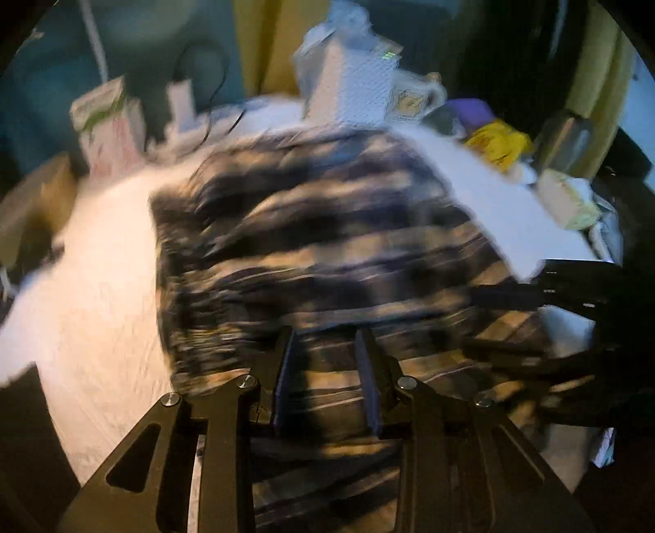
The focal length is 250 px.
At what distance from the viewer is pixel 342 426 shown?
0.360ft

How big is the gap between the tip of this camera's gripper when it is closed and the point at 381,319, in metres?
0.032

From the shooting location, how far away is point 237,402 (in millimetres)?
67

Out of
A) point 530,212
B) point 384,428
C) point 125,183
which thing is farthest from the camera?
point 530,212

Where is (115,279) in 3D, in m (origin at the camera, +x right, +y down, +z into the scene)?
(-0.164, 0.007, 0.145)

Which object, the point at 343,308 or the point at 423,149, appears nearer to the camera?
the point at 343,308

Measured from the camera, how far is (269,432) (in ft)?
0.212

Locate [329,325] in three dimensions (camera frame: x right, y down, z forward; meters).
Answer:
(0.002, 0.027, 0.125)

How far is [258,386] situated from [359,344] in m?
0.050

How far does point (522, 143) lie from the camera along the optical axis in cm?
27.5

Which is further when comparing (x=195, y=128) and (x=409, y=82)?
(x=409, y=82)

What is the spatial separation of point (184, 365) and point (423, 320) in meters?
0.137

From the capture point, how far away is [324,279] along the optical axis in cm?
13.0

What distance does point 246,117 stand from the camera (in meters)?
0.257

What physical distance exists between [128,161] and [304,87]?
0.244 m

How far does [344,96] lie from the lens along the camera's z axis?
24.8cm

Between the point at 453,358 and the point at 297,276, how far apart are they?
0.333 ft

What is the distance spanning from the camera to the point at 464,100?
41.8 cm

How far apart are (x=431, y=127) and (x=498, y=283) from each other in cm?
31.2

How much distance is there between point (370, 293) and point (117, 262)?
19.6cm

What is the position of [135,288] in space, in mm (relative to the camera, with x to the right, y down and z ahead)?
(-138, 13, 145)

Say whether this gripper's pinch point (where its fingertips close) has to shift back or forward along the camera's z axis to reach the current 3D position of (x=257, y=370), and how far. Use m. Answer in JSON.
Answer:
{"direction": "back", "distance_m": 0.045}

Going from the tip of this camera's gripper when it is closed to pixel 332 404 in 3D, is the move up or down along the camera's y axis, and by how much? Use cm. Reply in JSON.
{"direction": "down", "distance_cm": 3.3}

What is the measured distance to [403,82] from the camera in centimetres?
26.6

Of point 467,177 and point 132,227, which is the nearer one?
point 132,227

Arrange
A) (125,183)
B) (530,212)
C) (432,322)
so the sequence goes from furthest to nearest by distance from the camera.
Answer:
(530,212) > (125,183) > (432,322)

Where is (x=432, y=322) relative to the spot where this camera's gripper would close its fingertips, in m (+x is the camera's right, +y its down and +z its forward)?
(0.064, -0.004, 0.008)
